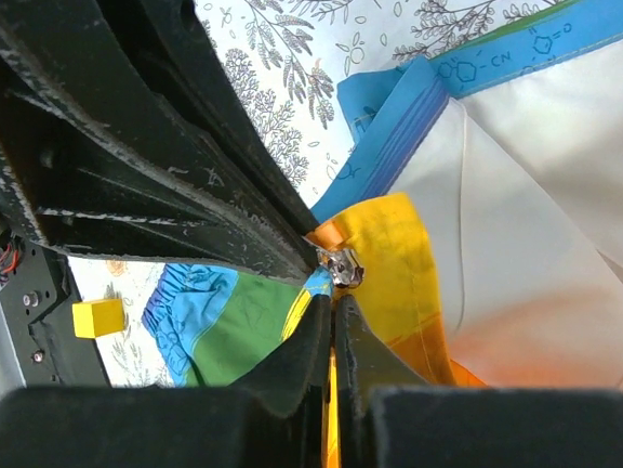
[request] If I'm looking through this camera, how far away is the surface at (x=123, y=115)?
[reply] About 3.8 inches.
[request] What distance separates the surface at (x=217, y=343) from the camera?
[reply] About 11.8 inches.
[request] Find the distance between the surface at (x=217, y=343) and the surface at (x=285, y=255).
[reply] About 6.9 inches.
[request] What's the depth to the surface at (x=162, y=150)?
[reply] About 4.2 inches.
[request] If I'm looking through this camera, how far away is the surface at (x=277, y=41)?
[reply] About 10.7 inches.
